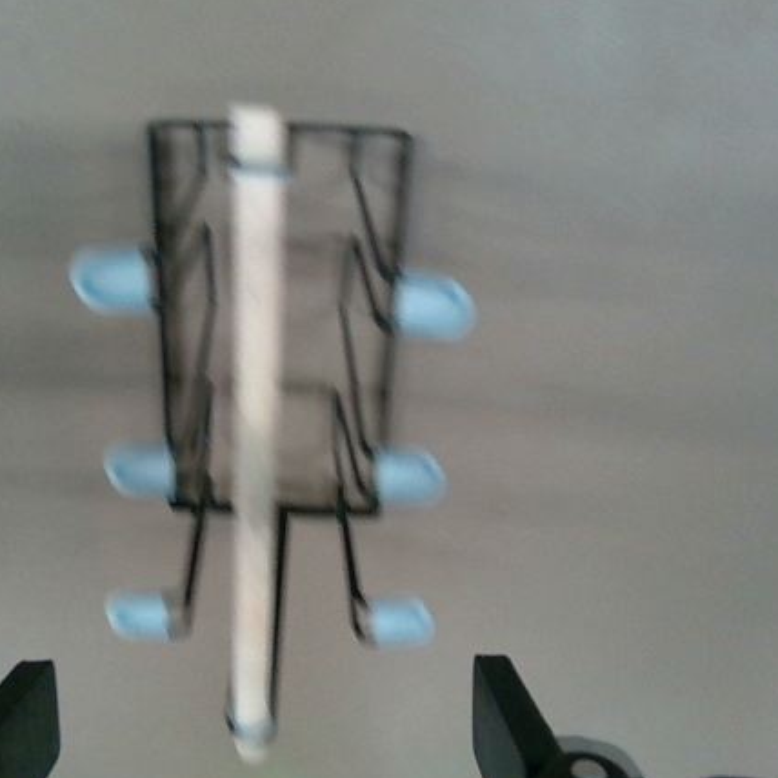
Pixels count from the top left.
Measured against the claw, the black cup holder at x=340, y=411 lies right.
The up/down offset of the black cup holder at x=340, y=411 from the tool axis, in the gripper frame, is 3.5 cm up.
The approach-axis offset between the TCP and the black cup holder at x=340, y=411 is 25.9 cm.
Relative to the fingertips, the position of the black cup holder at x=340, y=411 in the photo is higher.
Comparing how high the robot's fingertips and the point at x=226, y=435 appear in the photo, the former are lower.
